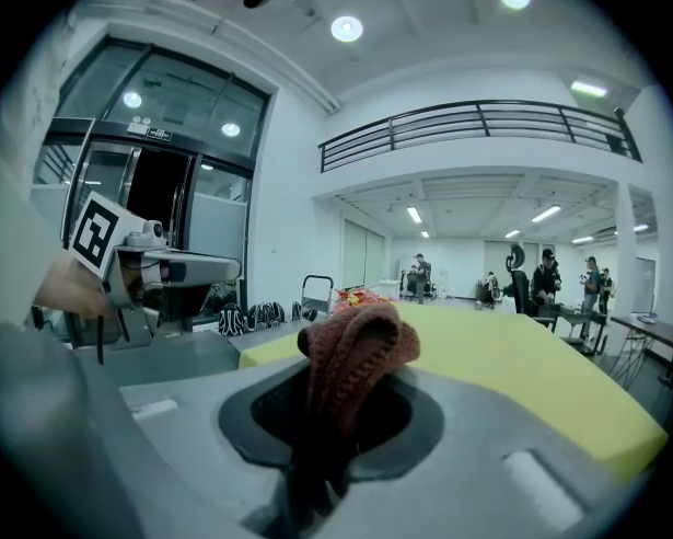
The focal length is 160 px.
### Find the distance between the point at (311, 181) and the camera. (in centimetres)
316.5 cm

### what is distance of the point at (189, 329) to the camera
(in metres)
1.785 m

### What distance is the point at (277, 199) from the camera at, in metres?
2.609 m

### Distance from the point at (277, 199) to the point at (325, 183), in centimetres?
102.2 cm

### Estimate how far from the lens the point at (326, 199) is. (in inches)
141.4 in

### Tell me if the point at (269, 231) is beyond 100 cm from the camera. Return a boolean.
True

